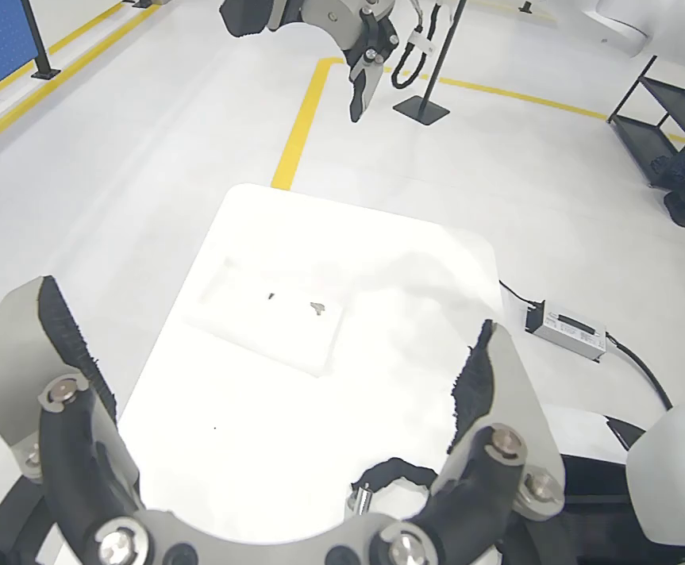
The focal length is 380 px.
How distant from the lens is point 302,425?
55.6 cm

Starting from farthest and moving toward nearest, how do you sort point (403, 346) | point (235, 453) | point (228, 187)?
point (228, 187) > point (403, 346) > point (235, 453)

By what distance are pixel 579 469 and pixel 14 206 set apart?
86.05 inches

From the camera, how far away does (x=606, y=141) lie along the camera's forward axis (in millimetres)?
2852

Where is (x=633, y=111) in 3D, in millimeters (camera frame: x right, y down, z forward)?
(2193, -1292, 3230)

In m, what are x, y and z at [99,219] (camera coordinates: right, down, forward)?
(-1.051, -0.283, 1.497)

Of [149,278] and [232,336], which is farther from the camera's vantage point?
[149,278]

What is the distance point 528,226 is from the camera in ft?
6.846

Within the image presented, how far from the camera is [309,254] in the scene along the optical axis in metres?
0.769

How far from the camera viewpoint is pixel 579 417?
3.364 feet

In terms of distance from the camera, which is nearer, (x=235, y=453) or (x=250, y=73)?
(x=235, y=453)

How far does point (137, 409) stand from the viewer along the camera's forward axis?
504mm

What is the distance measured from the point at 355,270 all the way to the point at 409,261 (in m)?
0.121

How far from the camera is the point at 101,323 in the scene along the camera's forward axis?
1.201 metres

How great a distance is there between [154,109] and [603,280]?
251.3 cm

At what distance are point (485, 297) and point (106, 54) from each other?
3071 mm

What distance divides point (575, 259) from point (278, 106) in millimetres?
1816

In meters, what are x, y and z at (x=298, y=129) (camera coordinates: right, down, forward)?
(-0.251, -0.889, 2.229)

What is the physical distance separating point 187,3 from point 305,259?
3.841 metres

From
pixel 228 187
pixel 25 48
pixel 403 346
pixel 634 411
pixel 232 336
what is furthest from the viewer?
pixel 25 48

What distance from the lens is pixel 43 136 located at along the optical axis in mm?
1776

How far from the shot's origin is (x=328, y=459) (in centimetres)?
53.6

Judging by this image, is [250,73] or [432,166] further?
[250,73]
